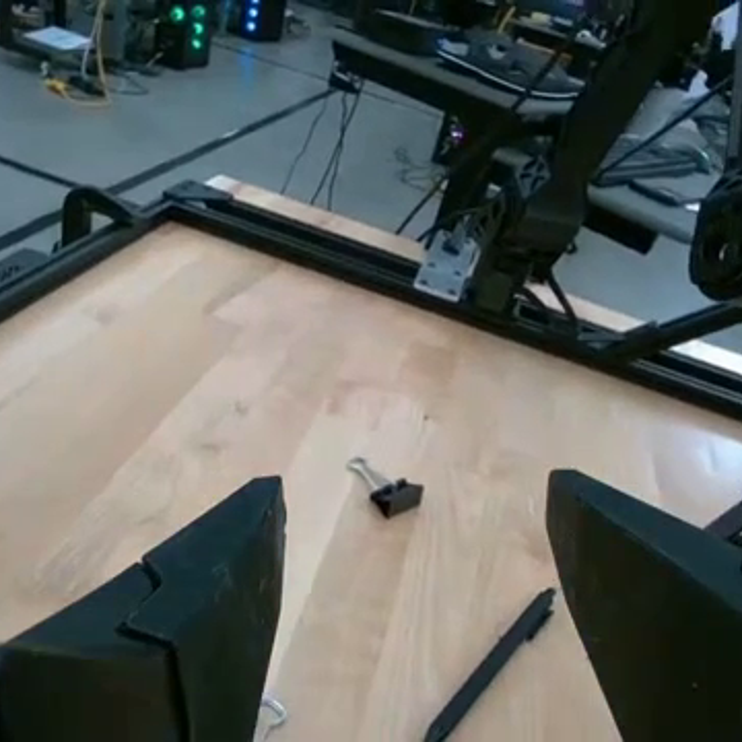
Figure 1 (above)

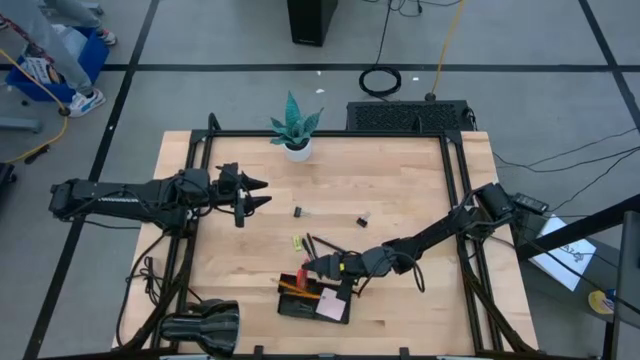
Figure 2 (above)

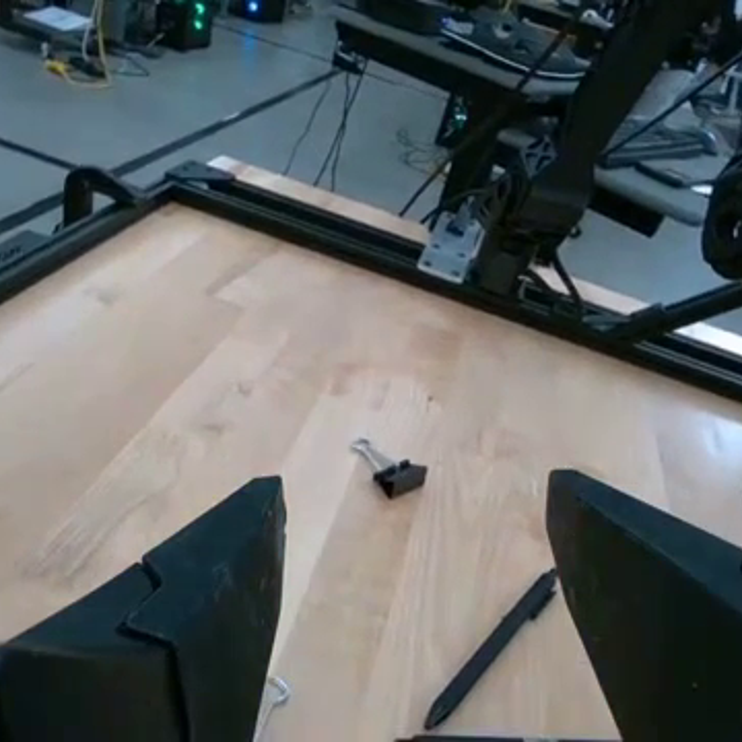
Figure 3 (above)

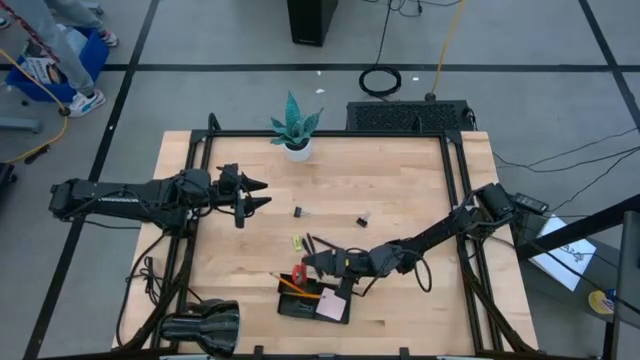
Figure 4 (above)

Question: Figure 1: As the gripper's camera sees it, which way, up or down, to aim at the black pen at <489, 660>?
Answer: To line up on the black pen at <489, 660>, the camera view shows the gripper should go down.

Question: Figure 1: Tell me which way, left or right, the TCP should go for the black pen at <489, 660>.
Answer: Measured against the claw, the black pen at <489, 660> lies right.

